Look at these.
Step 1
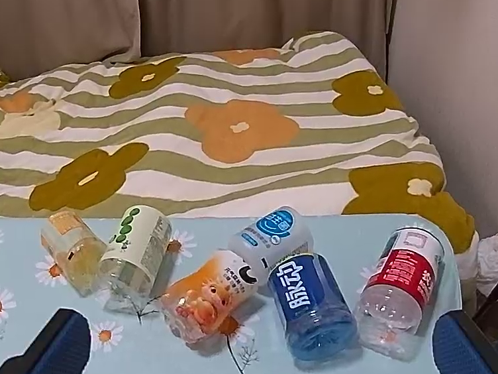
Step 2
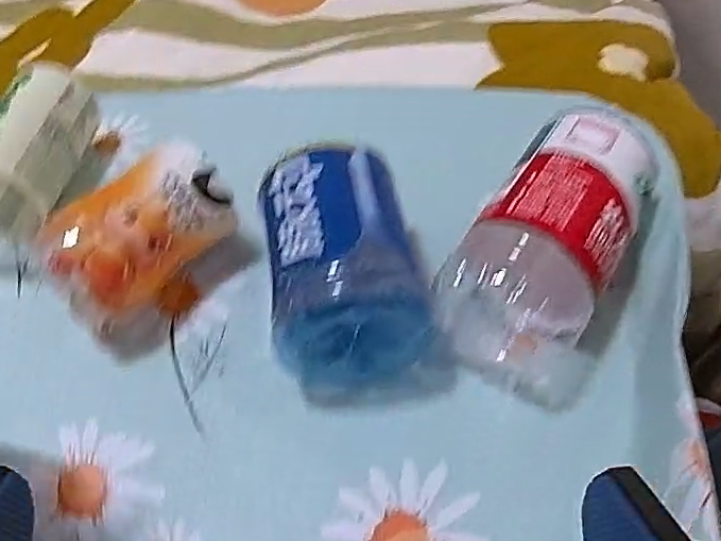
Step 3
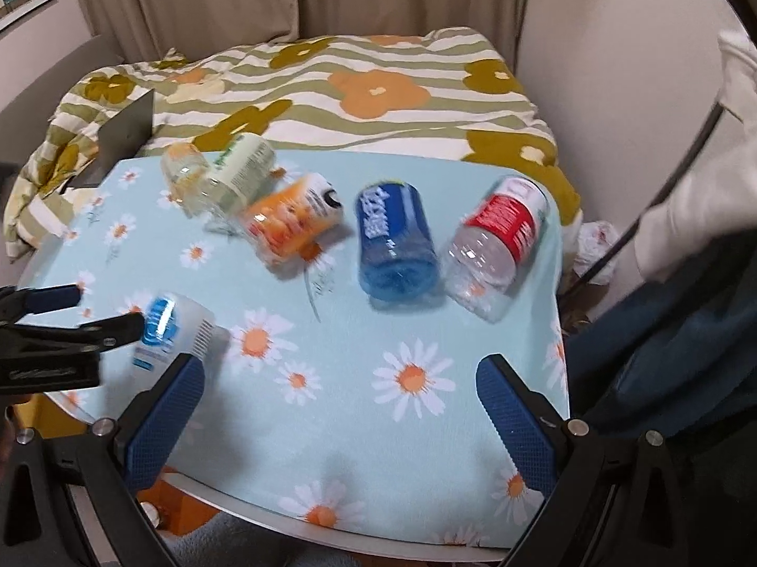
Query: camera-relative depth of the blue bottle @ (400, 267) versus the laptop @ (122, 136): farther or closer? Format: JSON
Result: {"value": "closer"}
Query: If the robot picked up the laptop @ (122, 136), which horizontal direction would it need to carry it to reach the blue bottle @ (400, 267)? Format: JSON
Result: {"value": "right"}
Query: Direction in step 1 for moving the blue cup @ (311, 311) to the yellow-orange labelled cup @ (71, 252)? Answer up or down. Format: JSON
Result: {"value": "up"}
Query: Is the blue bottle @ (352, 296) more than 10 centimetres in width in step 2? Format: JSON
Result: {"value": false}
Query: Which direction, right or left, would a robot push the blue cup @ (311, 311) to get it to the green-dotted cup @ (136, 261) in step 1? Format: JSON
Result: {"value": "left"}
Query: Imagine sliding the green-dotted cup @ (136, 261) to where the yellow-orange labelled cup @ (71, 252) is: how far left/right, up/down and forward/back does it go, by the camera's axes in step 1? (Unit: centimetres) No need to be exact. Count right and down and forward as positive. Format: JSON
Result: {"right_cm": -8, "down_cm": 0, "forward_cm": 1}
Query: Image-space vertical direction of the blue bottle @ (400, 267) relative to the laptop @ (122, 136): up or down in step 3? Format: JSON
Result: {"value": "down"}
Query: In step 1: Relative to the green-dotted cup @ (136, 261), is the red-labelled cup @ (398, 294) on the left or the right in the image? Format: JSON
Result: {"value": "right"}
